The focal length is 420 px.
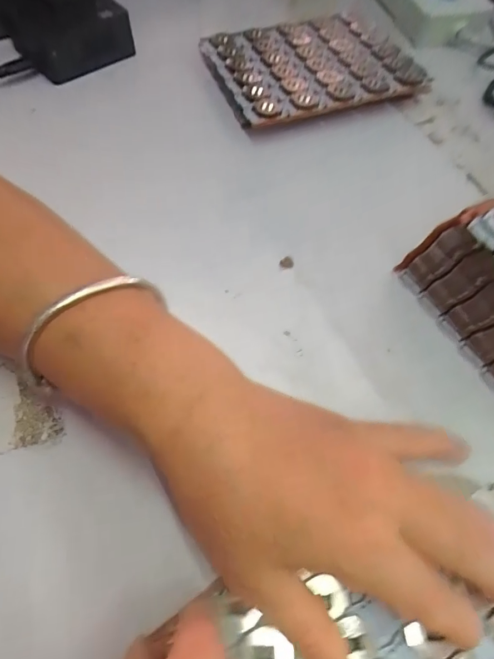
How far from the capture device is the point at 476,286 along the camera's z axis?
217mm

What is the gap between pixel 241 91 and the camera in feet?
1.015

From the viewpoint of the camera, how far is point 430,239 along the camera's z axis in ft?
0.753

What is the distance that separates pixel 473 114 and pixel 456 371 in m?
0.228

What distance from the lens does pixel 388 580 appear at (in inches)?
5.61

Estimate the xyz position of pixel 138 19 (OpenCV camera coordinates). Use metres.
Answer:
(-0.116, -0.331, 0.448)

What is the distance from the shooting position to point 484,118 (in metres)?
0.332

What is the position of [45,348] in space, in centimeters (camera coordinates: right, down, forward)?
(-8.2, 0.8, 17.1)

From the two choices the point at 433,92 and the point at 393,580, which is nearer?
the point at 393,580

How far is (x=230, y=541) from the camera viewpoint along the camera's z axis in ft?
0.485

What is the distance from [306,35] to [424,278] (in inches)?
9.49

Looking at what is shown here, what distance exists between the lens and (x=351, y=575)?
0.463 ft

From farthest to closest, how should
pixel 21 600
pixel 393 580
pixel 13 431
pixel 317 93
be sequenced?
pixel 317 93 → pixel 13 431 → pixel 21 600 → pixel 393 580

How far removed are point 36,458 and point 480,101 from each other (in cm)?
40.7

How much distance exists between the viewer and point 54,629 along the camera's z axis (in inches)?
6.90

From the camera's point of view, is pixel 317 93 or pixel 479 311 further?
pixel 317 93

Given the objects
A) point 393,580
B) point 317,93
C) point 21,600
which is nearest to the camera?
point 393,580

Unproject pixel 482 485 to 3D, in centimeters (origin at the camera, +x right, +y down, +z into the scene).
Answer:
(11.6, 7.6, 20.6)

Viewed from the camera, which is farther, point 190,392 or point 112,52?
point 112,52

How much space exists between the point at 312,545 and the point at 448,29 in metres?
0.429

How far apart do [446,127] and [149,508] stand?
33.9cm

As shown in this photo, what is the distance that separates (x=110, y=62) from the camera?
13.36 inches
